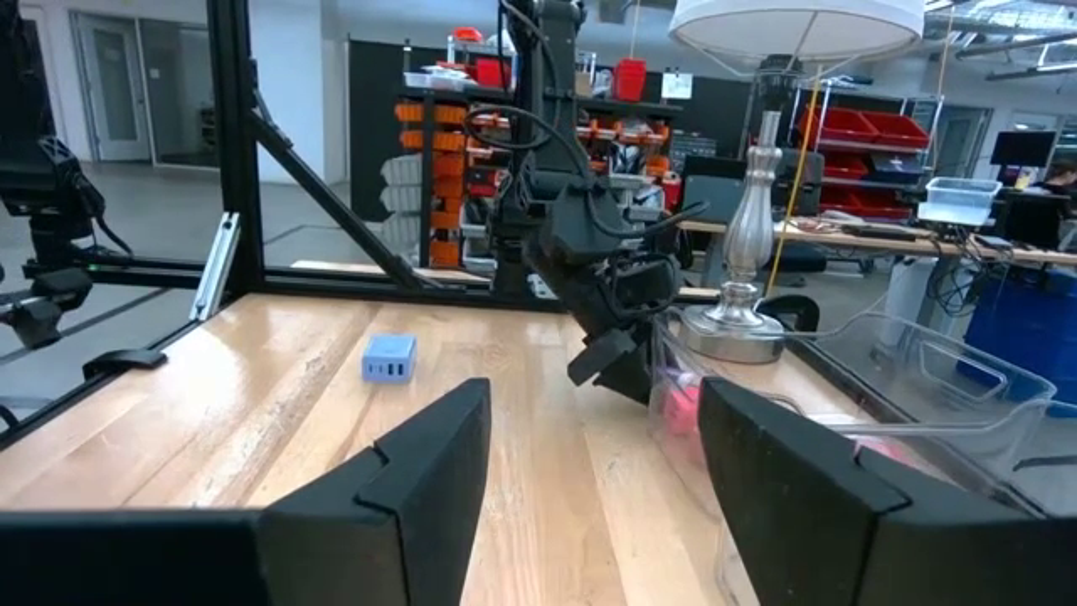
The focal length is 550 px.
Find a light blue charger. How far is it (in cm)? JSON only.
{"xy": [391, 347], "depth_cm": 53.2}
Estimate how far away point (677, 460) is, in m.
0.43
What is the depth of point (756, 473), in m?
0.08
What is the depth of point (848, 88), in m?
3.78
